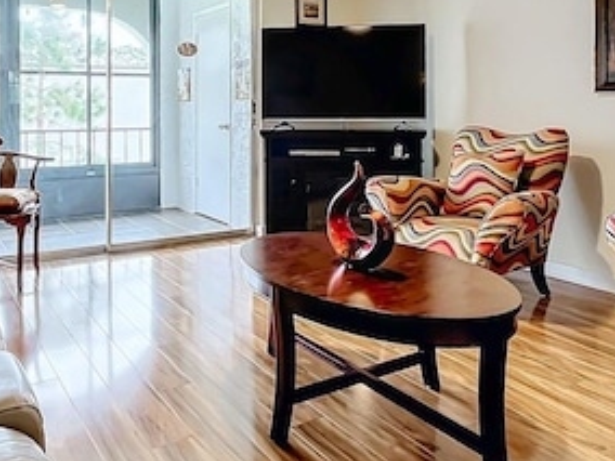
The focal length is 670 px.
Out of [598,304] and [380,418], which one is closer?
[380,418]

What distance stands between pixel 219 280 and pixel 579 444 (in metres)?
2.47

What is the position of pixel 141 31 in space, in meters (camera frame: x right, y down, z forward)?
(-1.67, -2.02, 6.51)

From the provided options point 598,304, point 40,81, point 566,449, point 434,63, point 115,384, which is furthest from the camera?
point 40,81

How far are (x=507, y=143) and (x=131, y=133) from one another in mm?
4064

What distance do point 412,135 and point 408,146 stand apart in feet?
0.32

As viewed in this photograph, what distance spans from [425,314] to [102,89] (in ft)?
17.9

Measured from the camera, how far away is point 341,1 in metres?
5.75

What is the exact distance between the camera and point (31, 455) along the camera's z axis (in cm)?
122

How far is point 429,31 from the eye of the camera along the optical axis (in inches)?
201

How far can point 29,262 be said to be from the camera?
15.8ft

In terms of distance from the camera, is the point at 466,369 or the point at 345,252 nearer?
the point at 345,252

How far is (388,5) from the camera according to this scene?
5.50 meters

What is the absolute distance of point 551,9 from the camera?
164 inches

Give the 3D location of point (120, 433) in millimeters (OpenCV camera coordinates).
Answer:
(-620, 660, 2265)

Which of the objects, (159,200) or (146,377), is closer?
(146,377)

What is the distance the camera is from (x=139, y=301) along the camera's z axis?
3.77 metres

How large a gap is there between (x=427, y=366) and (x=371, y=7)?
3.95 m

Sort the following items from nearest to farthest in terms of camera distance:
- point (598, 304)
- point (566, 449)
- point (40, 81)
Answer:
point (566, 449) < point (598, 304) < point (40, 81)

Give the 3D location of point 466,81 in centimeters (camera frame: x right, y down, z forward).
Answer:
(116, -111, 483)

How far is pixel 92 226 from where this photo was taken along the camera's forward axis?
6.09 metres

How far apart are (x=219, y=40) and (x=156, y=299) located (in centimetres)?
298

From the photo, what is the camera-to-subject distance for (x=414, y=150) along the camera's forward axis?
5.01m
